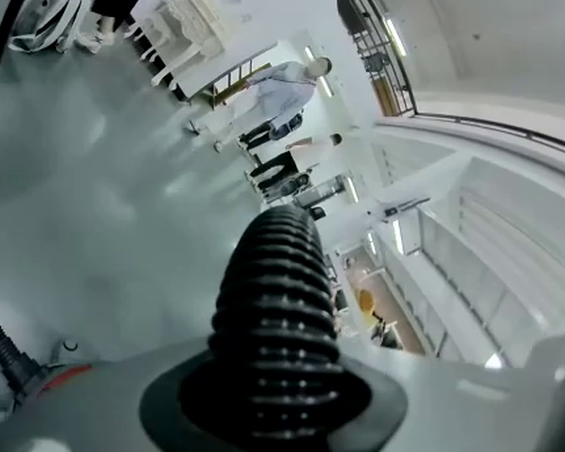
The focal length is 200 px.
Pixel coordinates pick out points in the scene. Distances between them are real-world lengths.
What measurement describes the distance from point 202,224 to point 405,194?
168.8 cm

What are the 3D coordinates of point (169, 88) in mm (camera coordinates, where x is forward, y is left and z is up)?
(1749, 1218, 1552)

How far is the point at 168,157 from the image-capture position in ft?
4.266

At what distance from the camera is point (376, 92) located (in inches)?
133.82

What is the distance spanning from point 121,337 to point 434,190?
7.624ft

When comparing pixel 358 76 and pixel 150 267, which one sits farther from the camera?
pixel 358 76

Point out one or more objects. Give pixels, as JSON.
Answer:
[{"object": "ribbed black vacuum hose", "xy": [279, 317]}]

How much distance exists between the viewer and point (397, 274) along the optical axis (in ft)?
4.905

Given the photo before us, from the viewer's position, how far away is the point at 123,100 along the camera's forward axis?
0.994 meters

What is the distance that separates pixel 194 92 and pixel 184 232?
5.933ft

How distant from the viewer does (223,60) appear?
1.750 metres

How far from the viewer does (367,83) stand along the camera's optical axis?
3203 mm

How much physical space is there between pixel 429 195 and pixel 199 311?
2005 mm

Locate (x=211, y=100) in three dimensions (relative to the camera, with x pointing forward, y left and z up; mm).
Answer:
(3055, 1217, 2254)

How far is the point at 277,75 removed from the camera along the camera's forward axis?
6.198ft

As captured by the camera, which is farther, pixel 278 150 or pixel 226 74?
pixel 278 150

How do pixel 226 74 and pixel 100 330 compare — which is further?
pixel 226 74

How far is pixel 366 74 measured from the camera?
121.88 inches
